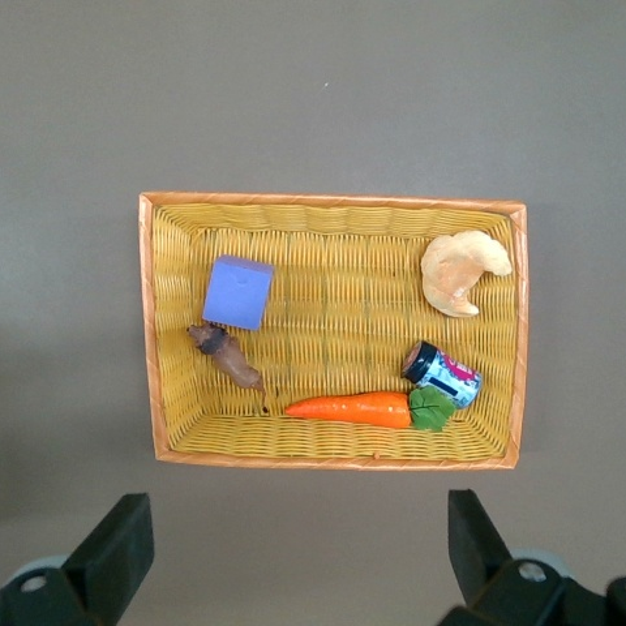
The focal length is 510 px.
[request] Would you say the yellow basket at (348, 312) is wider than 33 inches? Yes or no?
[reply] No
